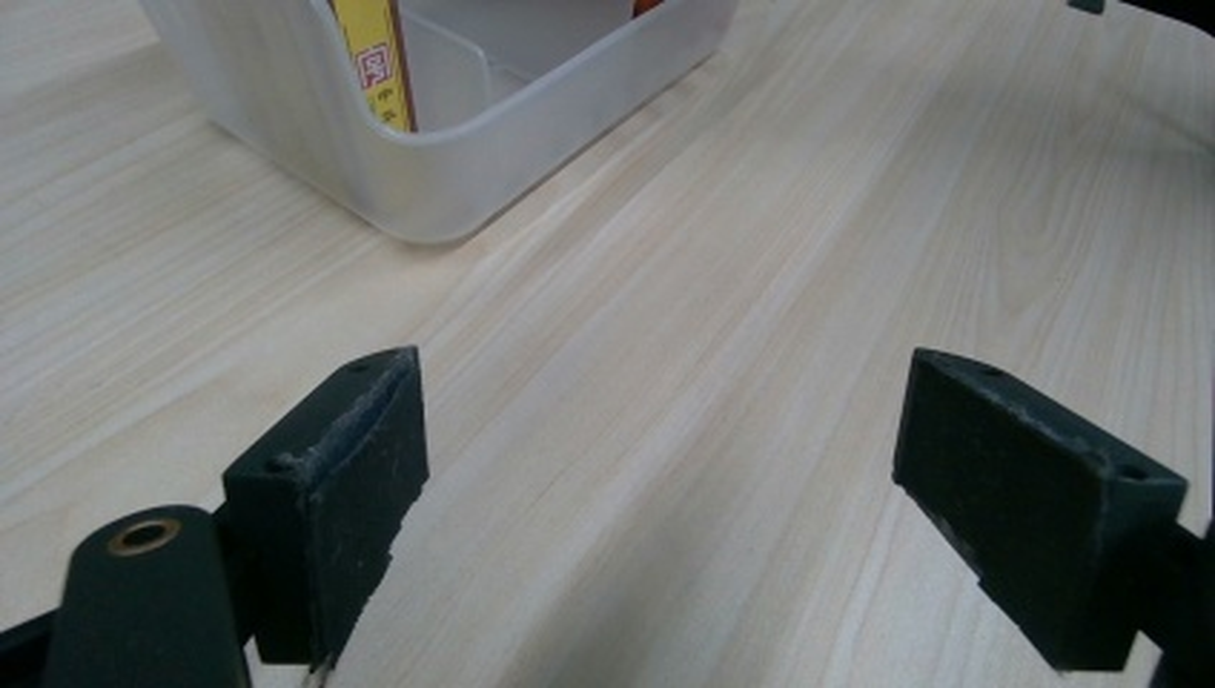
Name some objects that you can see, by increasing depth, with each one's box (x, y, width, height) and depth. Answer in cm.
1. yellow box: [330, 0, 86, 132], 17.1 cm
2. translucent plastic bin: [143, 0, 593, 244], 26.9 cm

